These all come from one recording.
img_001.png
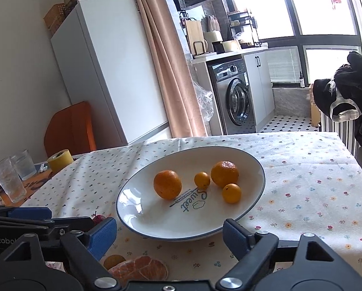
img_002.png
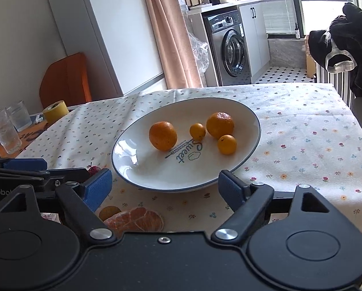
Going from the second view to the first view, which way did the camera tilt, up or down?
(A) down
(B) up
(B) up
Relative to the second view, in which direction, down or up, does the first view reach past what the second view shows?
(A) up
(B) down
(A) up
